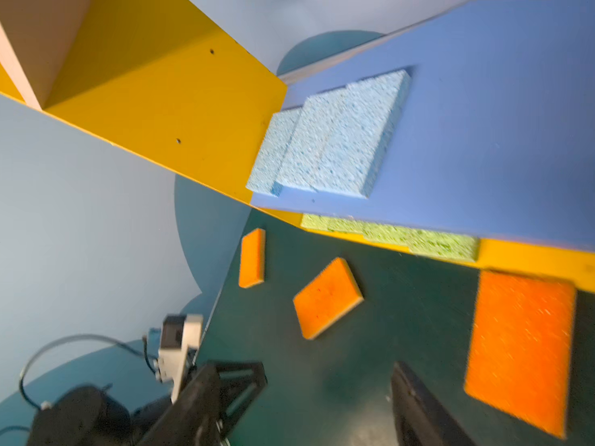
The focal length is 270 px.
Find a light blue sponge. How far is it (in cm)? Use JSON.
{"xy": [282, 126], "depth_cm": 40.5}
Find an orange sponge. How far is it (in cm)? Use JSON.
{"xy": [518, 373], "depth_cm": 24.0}
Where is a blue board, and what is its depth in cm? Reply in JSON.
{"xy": [536, 146], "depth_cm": 17.5}
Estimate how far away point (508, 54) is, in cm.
20.4
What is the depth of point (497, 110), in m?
0.20
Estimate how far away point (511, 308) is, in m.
0.26
